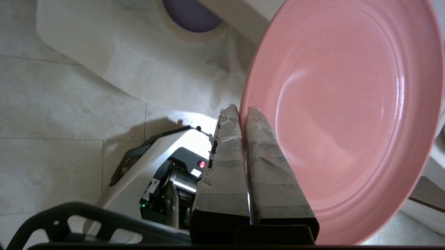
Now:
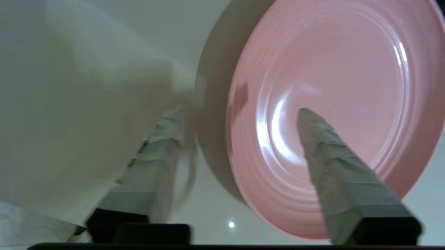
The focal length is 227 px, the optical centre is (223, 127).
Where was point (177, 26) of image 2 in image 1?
out of view
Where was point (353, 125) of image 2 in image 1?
out of view
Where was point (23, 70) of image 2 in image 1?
out of view
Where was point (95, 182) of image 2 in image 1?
out of view
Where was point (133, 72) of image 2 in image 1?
out of view
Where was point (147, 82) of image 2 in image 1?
out of view
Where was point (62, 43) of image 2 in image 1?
out of view
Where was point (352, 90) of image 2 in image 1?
out of view
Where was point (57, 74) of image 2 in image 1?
out of view
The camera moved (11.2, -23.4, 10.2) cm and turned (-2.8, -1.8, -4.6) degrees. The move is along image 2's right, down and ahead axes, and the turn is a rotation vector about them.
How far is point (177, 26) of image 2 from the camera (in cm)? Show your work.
Same point in image 1: out of view, so can't triangulate
Estimated depth ≈ 14.1 cm
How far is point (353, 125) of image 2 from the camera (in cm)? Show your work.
Same point in image 1: out of view, so can't triangulate
Estimated depth ≈ 20.4 cm
